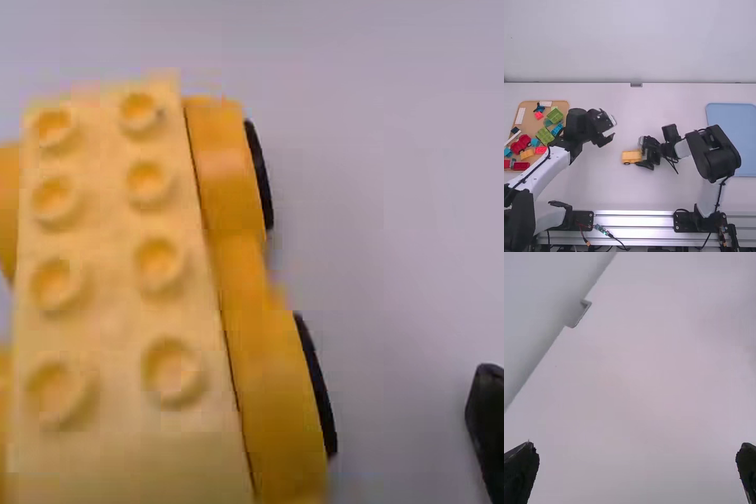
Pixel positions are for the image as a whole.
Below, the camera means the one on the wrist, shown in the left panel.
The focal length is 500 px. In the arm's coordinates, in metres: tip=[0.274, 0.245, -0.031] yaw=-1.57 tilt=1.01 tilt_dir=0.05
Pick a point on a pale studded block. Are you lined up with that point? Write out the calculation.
Pale studded block: at (105, 336)
Where the gripper would land, going straight down: (226, 397)
Gap right in the picture ≈ -0.016 m
Gap up in the picture ≈ 0.003 m
Picture right, in the arm's axes = (cos(yaw), sin(yaw)) = (cos(-1.57), sin(-1.57)) = (0.001, -1.000)
Picture up, in the arm's axes = (-sin(yaw), cos(yaw)) = (1.000, 0.001)
Move = gap right · picture right + gap up · picture up = -0.016 · (0.001, -1.000) + 0.003 · (1.000, 0.001) = (0.003, 0.016) m
Target = tip + move = (0.274, 0.245) + (0.003, 0.016) = (0.277, 0.261) m
Length of the move = √(0.003² + 0.016²) = 0.016 m
Lined up (within 0.02 m)? 0.016 < 0.02, so yes
